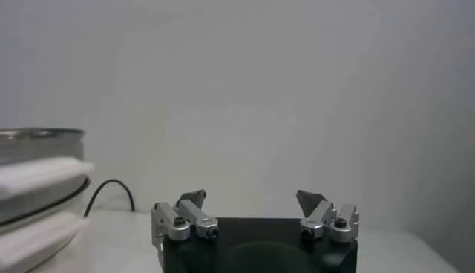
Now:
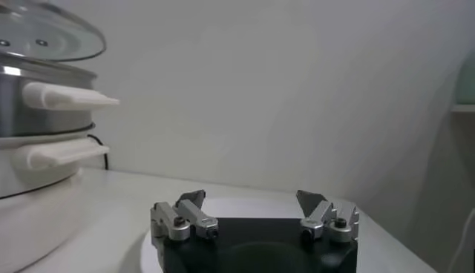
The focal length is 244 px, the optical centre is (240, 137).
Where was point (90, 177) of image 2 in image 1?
[114, 224]
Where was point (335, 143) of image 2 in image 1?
[387, 164]
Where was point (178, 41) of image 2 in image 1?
[188, 71]
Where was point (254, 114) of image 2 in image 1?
[281, 139]
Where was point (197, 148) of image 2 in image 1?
[221, 183]
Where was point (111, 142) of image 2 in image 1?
[135, 184]
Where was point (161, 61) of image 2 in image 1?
[173, 94]
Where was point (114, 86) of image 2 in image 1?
[132, 126]
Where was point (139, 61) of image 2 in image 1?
[153, 98]
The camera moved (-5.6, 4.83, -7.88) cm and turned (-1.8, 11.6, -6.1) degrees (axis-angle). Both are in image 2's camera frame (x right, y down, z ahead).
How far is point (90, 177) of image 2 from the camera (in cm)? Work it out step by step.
Same point in image 1: (114, 224)
Lens distortion: small
Corrected for the turn = (114, 224) rotated by (1.8, -11.6, 6.1) degrees = (35, 209)
Parallax in x = 35 − 90 = -55 px
Pixels from centre = 35 − 240 = -205 px
Depth = (focal length × move right − pixels from centre × move ahead) ÷ parallax = (244 × (-5.6) − (-205) × (-7.88)) ÷ (-55) = (-1366.4 − 1615.4) ÷ (-55) = -2981.8 ÷ (-55) = 54.2 cm
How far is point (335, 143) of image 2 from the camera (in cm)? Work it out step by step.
Same point in image 1: (387, 164)
Lens distortion: small
Corrected for the turn = (387, 164) rotated by (1.8, -11.6, 6.1) degrees = (323, 166)
Parallax in y = 166 − 143 = 23 px
Pixels from centre = 166 − 137 = 29 px
Depth = (focal length × move down − pixels from centre × move ahead) ÷ parallax = (244 × 4.83 − 29 × (-7.88)) ÷ 23 = (1178.52 − (-228.52)) ÷ 23 = 1407.04 ÷ 23 = 61.2 cm
